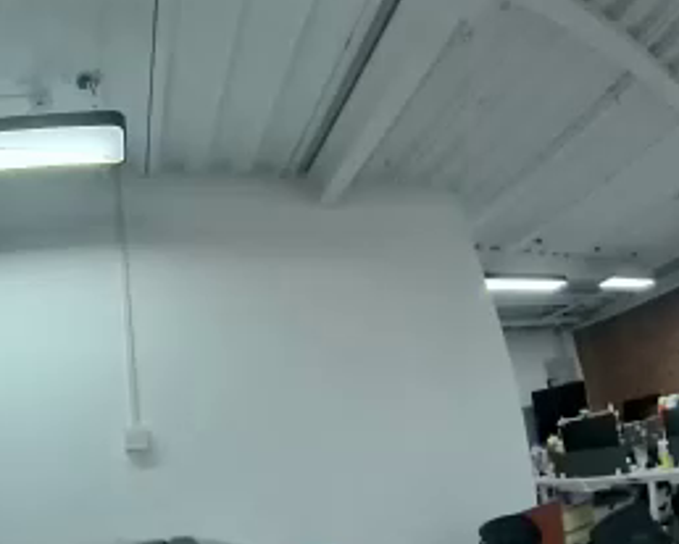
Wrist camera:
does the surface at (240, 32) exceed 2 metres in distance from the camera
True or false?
False.
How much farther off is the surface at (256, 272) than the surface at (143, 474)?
It's 0.62 metres deeper.
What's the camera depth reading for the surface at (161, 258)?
The depth is 1.61 metres.
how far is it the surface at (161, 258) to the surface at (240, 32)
About 0.96 metres, straight-line.
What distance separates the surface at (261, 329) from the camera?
I'd estimate 1.67 metres.
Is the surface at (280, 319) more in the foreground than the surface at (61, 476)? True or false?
False.
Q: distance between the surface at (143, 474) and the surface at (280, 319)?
I'd say 0.87 metres.
